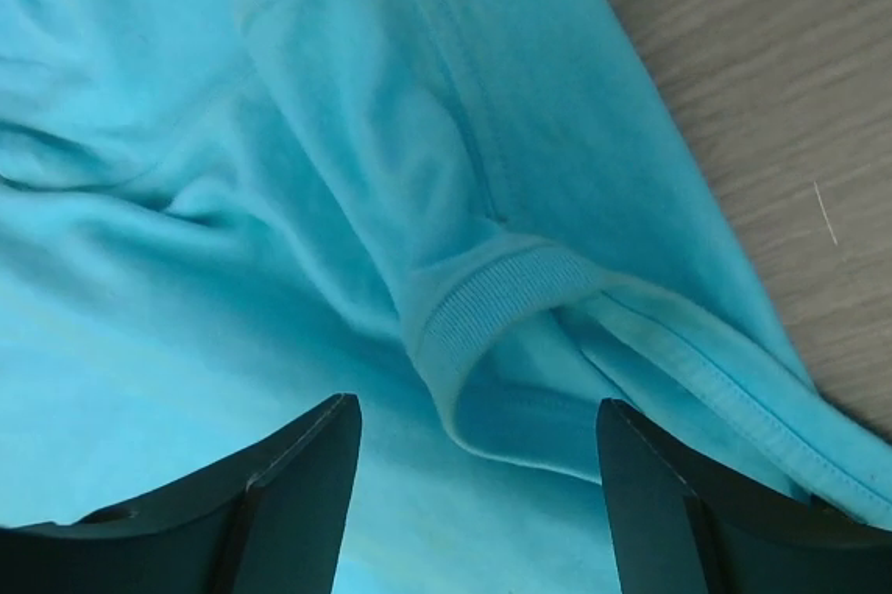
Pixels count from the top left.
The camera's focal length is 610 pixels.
the blue cloth at pixel (284, 184) horizontal side vs hand = left
the blue cloth at pixel (284, 184) distance along gripper axis = 2.4 inches
